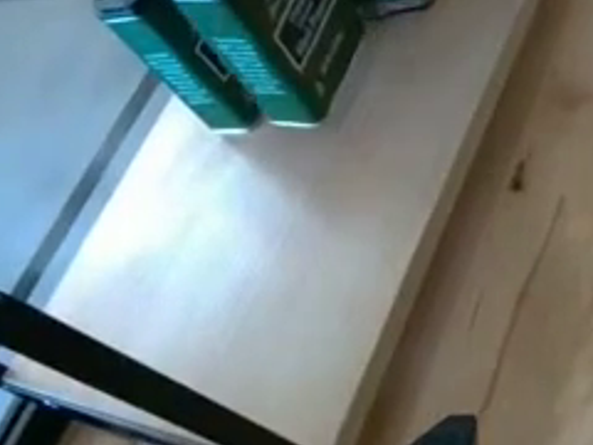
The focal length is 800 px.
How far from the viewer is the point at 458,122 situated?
34.6cm

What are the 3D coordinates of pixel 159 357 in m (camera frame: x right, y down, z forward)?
(-0.057, 0.059, 0.365)

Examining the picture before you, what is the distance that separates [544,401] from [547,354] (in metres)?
0.020

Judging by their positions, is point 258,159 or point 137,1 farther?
point 258,159

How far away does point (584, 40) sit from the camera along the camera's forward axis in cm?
39.5

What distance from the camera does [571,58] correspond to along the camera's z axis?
1.288 feet

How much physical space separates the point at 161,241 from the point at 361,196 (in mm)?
110

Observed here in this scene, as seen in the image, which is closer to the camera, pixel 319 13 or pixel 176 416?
pixel 176 416

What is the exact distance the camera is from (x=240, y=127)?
417 millimetres

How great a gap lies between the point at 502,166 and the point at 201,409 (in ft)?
0.667

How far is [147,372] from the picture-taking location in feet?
0.727

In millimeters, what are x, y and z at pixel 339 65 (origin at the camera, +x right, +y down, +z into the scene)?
(22, -73, 389)

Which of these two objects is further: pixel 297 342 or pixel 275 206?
pixel 275 206

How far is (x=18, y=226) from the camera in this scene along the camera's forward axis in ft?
8.048

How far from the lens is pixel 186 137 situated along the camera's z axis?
0.449 meters

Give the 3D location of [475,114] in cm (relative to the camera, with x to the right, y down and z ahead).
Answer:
(7.7, -4.7, 34.4)

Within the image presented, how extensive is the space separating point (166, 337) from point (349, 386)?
103 mm

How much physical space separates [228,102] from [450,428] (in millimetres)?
323

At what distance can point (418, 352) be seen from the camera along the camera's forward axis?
1.125 feet

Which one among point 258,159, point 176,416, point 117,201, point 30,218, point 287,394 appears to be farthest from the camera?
point 30,218

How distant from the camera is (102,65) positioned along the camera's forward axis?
2720 millimetres

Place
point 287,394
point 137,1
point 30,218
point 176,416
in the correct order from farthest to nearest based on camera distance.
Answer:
point 30,218
point 137,1
point 287,394
point 176,416

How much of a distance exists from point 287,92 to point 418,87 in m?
0.058
